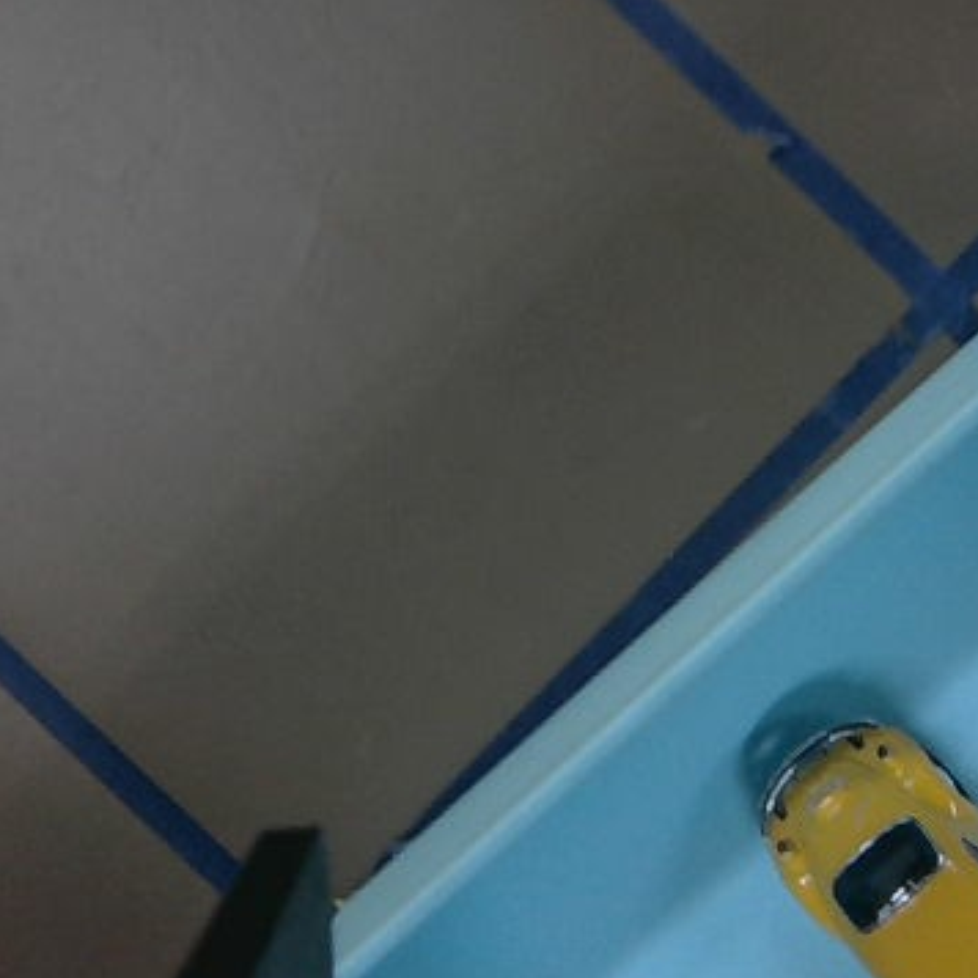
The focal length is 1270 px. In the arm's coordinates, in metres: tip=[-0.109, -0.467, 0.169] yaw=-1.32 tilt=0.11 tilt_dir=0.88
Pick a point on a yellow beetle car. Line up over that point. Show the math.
Yellow beetle car: at (877, 842)
Where the gripper would land: (704, 613)
Error right in the picture ≈ 0.039 m
Error up in the picture ≈ -0.046 m
Picture right, in the arm's axes = (cos(yaw), sin(yaw)) = (cos(-1.32), sin(-1.32)) = (0.248, -0.969)
Picture up, in the arm's axes = (-sin(yaw), cos(yaw)) = (0.969, 0.248)
Move = error right × picture right + error up × picture up = 0.039 × (0.248, -0.969) + (-0.046) × (0.969, 0.248) = (-0.035, -0.049) m
Target = tip + move = (-0.109, -0.467) + (-0.035, -0.049) = (-0.144, -0.516) m
Distance to move = √((-0.035)² + (-0.049)²) = 0.060 m
Lined up before the move (within 0.02 m)? 0.060 ≥ 0.02, so no
